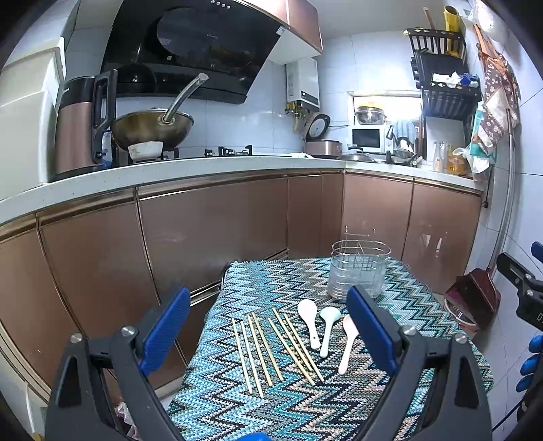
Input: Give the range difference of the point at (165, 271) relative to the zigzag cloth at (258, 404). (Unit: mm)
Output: 267 millimeters
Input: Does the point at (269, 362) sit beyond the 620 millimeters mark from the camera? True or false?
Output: false
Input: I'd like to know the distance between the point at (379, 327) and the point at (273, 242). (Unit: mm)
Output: 746 millimeters
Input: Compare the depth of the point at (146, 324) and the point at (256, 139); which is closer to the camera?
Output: the point at (146, 324)
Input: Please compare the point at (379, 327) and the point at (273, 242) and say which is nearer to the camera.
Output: the point at (379, 327)
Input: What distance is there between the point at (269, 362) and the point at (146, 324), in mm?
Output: 316 millimeters
